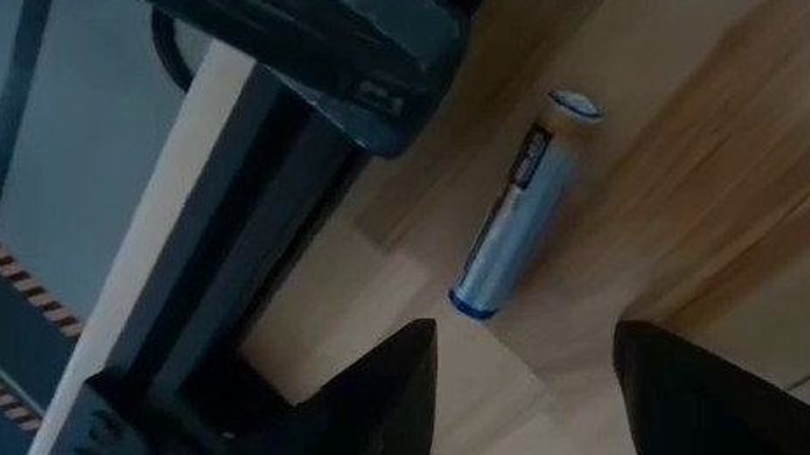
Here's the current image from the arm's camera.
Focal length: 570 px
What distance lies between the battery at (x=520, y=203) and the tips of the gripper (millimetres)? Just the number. 30
